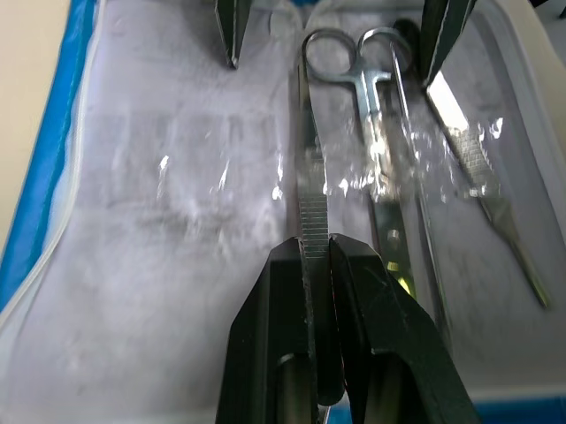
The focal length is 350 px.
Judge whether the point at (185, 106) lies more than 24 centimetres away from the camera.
no

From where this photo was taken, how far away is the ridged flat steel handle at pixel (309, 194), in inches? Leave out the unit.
4.3

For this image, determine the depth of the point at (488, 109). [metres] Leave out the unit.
0.131

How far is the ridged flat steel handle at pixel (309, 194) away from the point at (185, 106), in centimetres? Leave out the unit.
5.9

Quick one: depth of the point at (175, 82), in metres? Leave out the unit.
0.132

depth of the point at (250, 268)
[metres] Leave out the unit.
0.109

